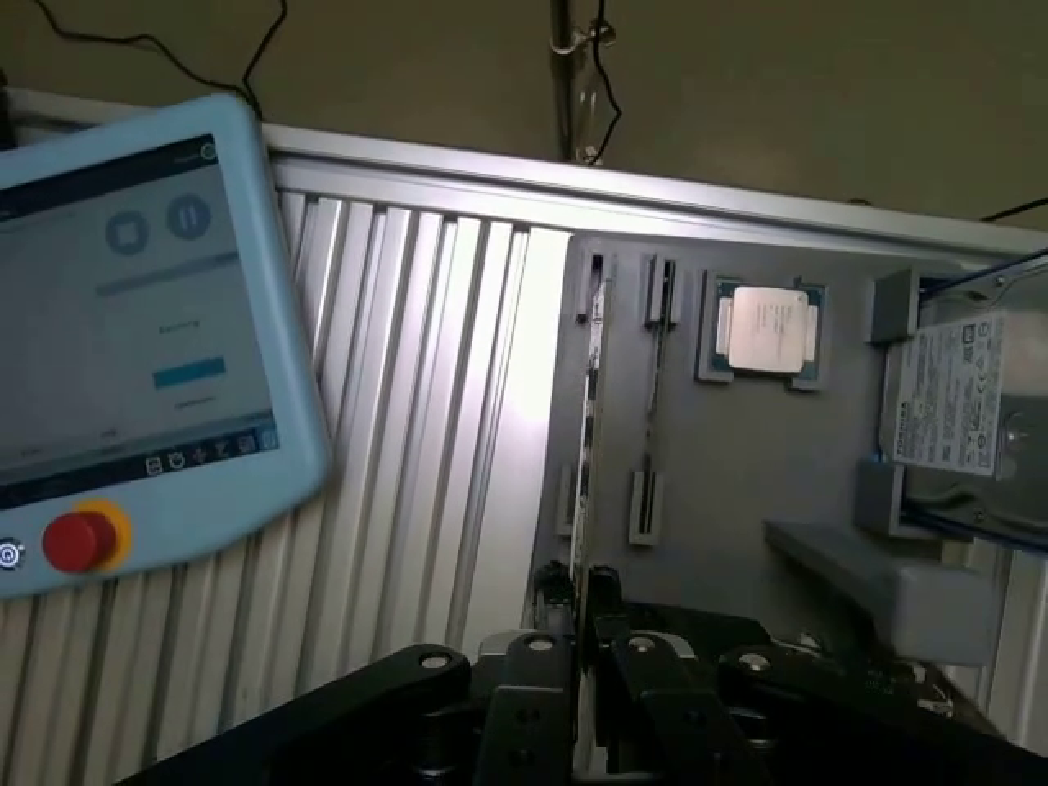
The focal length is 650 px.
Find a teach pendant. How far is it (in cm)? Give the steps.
Location: (133, 328)
Endpoints: (83, 132), (173, 561)
Size in pixels = √((173 - 83)² + (561 - 132)²) = 438 px
True size ≈ 22.4 cm
Distance from the camera = focal length × true size / size in pixels = 650 × 22.4 / 438 = 33.2 cm
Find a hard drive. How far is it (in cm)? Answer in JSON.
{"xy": [965, 393], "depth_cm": 25.8}
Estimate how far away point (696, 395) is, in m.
0.34
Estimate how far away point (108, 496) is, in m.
0.33
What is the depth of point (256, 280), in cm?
31.7
